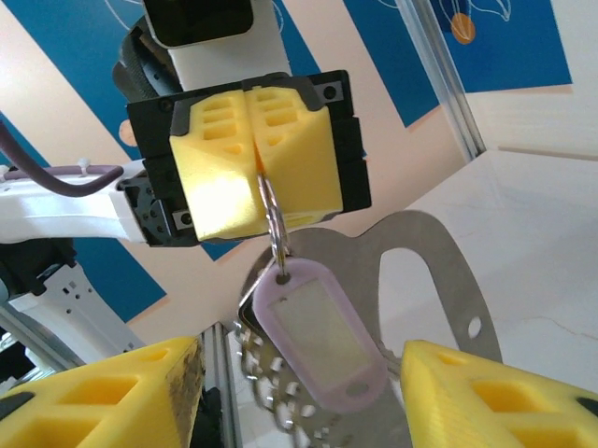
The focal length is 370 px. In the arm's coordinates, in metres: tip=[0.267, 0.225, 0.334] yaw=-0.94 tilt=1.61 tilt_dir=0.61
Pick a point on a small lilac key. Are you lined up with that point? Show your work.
Small lilac key: at (304, 310)
Where the gripper would land, going straight down: (302, 355)
Offset right in the picture ≈ 0.007 m
Offset up in the picture ≈ 0.001 m
Picture right, in the arm's axes = (cos(yaw), sin(yaw)) = (cos(-0.94), sin(-0.94)) = (0.590, -0.808)
Picture up, in the arm's axes = (-sin(yaw), cos(yaw)) = (0.808, 0.590)
Move = offset right × picture right + offset up × picture up = 0.007 × (0.590, -0.808) + 0.001 × (0.808, 0.590) = (0.005, -0.005) m
New position = tip + move = (0.267, 0.225) + (0.005, -0.005) = (0.272, 0.220) m
Length of the move = √(0.005² + (-0.005)²) = 0.007 m
Lined up (within 0.02 m)? 0.007 < 0.02, so yes
